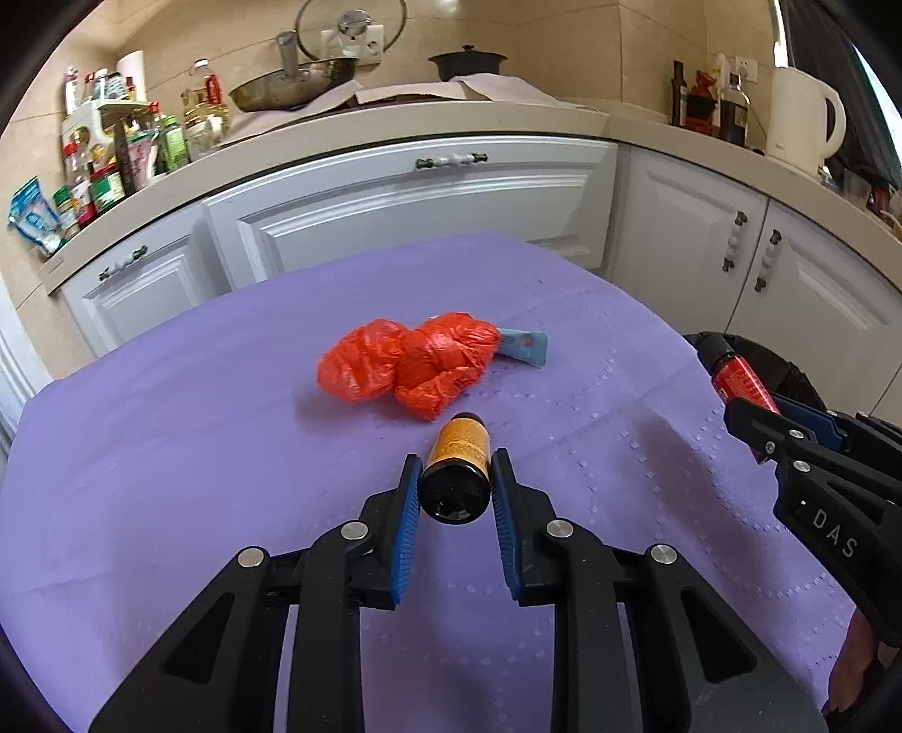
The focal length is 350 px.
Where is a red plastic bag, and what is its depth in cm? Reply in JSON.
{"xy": [355, 370], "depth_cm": 17.2}
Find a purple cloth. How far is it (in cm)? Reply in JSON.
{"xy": [198, 444], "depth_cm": 17.8}
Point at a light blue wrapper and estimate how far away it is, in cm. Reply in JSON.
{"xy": [527, 347], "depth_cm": 21.0}
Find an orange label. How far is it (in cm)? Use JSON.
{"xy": [461, 438], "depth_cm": 12.4}
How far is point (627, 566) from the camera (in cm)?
6.7
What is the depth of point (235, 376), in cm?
22.3
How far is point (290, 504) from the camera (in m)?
0.151
